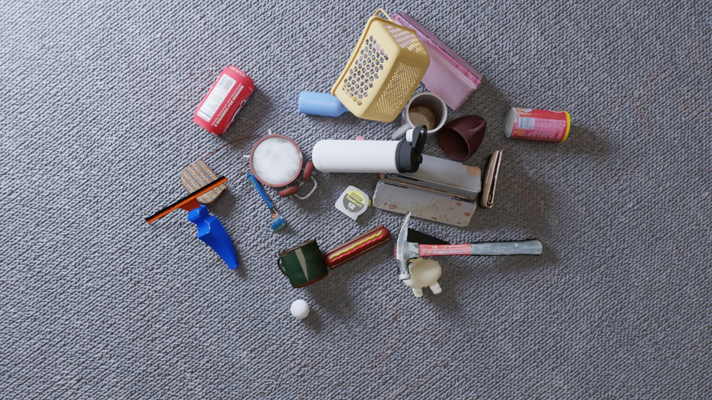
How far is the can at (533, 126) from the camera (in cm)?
109.5
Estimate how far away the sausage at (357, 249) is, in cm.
109.5
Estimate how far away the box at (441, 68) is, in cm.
110.0
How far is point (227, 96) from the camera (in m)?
1.041
